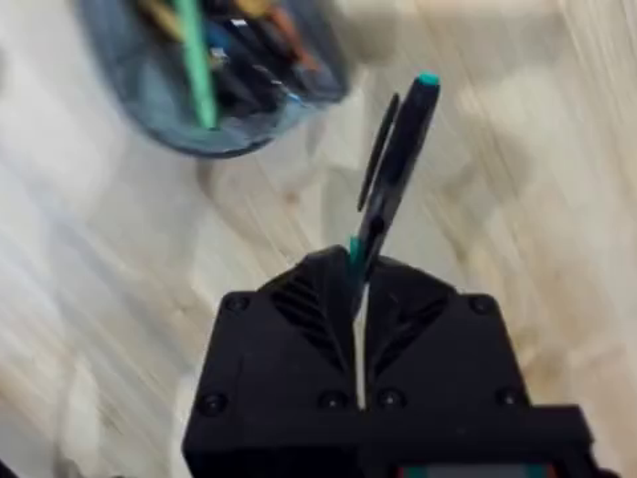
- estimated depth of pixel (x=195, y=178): 361mm
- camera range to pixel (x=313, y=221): 368mm
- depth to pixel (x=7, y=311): 411mm
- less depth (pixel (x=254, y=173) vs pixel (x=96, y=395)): Pixel (x=254, y=173)
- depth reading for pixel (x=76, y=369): 429mm
